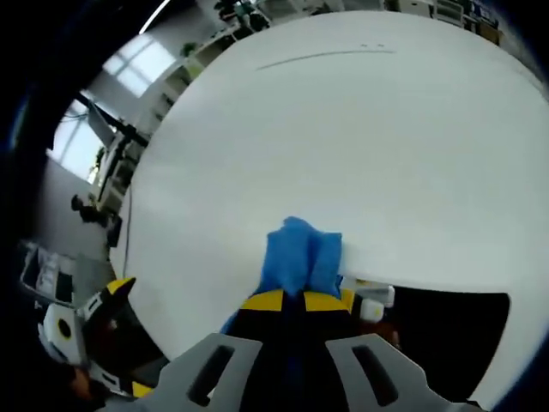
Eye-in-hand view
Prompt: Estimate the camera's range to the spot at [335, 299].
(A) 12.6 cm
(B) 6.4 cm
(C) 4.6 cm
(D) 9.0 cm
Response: (D)

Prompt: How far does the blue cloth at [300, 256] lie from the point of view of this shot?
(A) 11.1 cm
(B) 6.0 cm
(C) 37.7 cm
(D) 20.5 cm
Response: (A)

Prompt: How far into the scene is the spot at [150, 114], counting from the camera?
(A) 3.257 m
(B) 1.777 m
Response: (A)

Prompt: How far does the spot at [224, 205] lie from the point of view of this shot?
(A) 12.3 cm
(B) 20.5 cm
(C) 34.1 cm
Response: (B)

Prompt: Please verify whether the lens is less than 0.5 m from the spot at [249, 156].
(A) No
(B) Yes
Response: (B)

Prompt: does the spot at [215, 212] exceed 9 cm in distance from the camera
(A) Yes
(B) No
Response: (A)

